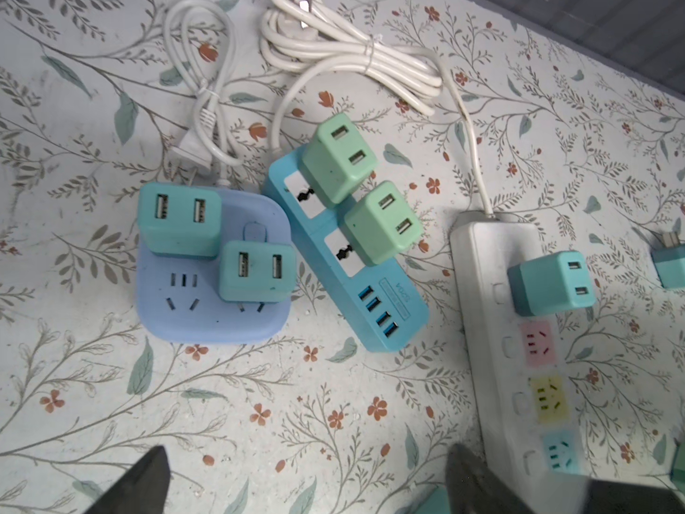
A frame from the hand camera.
<question>Which of the two gets the smaller horizontal pixel coordinate, the blue square adapter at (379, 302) or the teal plug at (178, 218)?</question>
<answer>The teal plug.</answer>
<question>If the gripper pulled the blue square adapter sideways toward itself, which way would the blue square adapter slide, right or left, from the camera's view?</question>
<answer>Left.</answer>
<question>Which direction, right or left, would a camera pan that heads away from the teal plug?</question>
<answer>Right.</answer>
<question>If something moved straight from the lens to each object at the same pace, which trip, to the teal plug or the blue square adapter, would be quicker?</question>
<answer>The teal plug.</answer>
<question>With y growing downward, would a filter keeping objects whose y is greater than the y of the teal plug keep the blue square adapter?</question>
<answer>Yes.</answer>
<question>In top-left-origin pixel coordinates, would checking whether the y of the teal plug exceeds the y of the blue square adapter return true?</question>
<answer>No.</answer>
